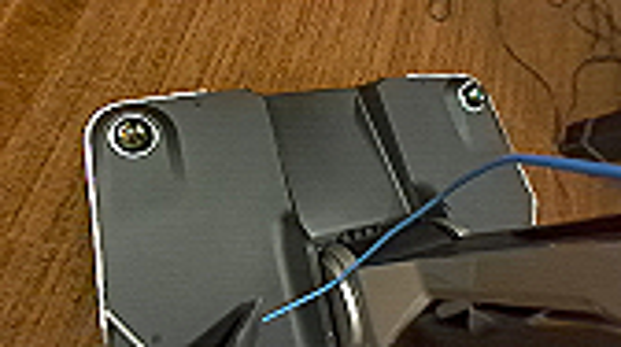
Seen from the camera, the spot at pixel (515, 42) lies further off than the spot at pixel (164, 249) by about 69.2 cm.
